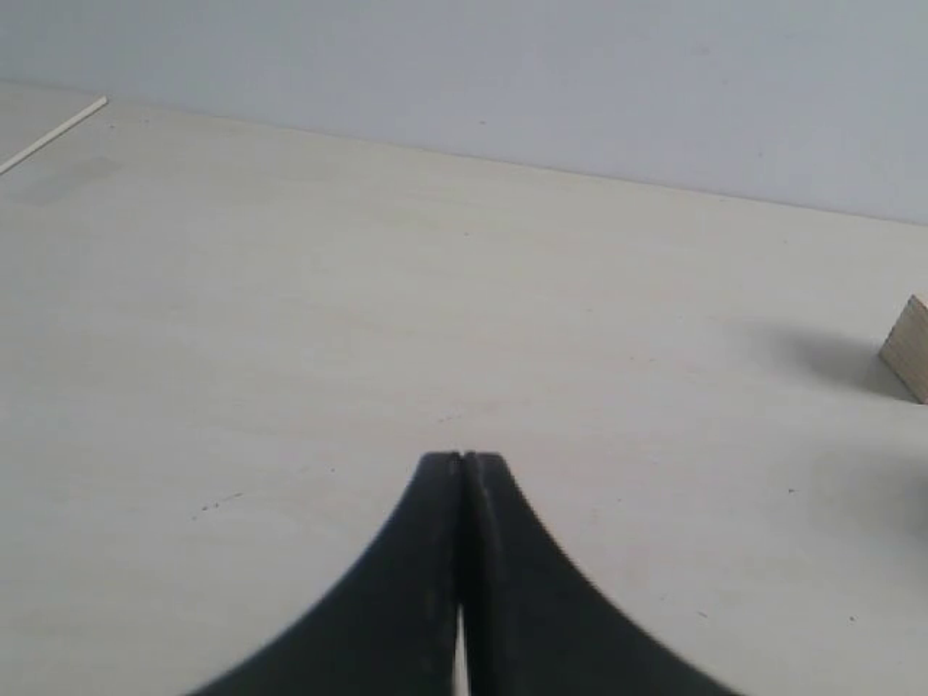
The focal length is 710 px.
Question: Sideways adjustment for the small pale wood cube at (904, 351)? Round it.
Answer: 28 cm to the right.

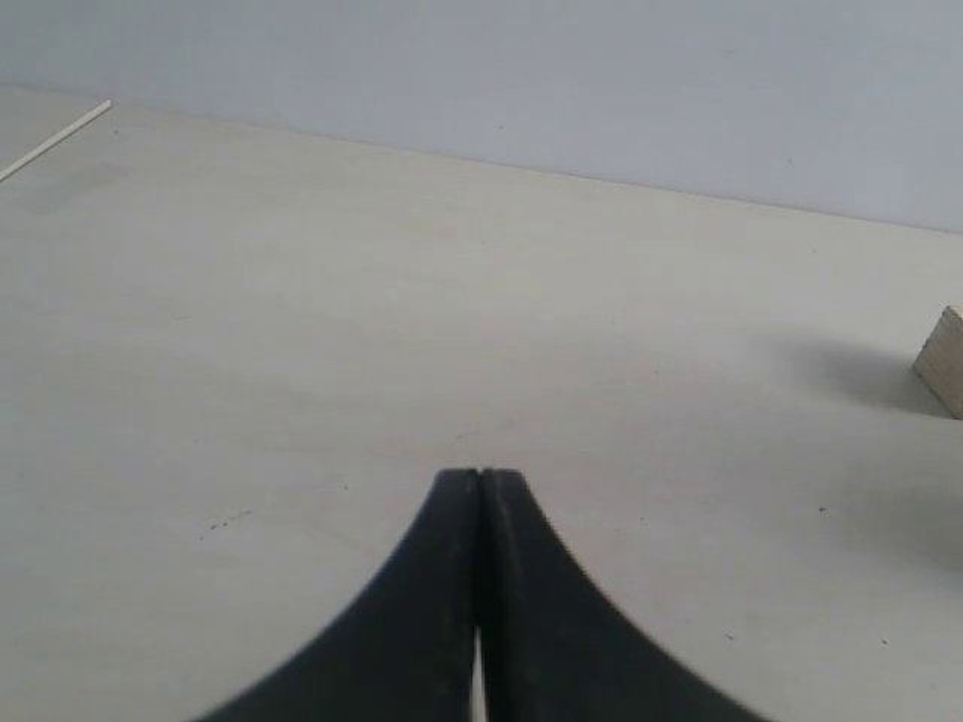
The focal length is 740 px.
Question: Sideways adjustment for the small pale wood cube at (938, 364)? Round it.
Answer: 28 cm to the right.

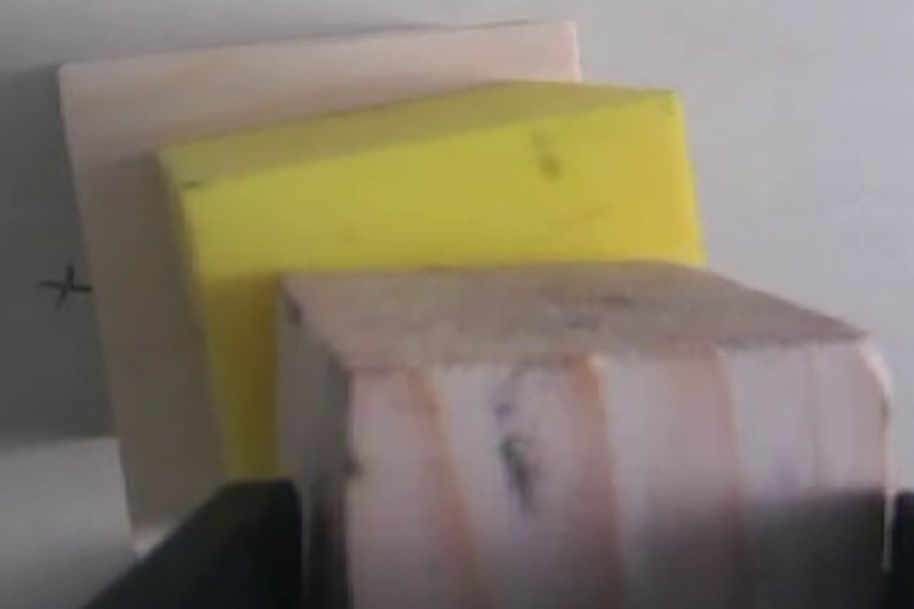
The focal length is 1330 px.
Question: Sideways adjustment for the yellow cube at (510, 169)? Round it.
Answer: 1 cm to the left.

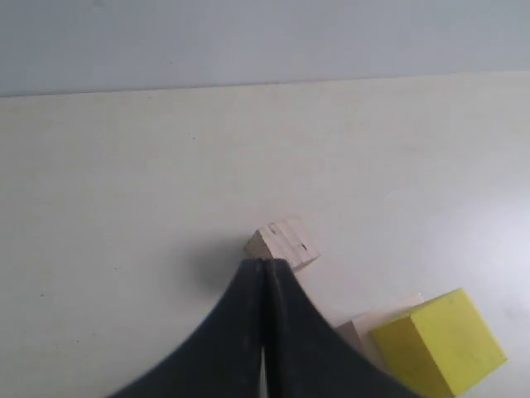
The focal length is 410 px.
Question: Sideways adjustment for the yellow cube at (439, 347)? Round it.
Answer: 13 cm to the right.

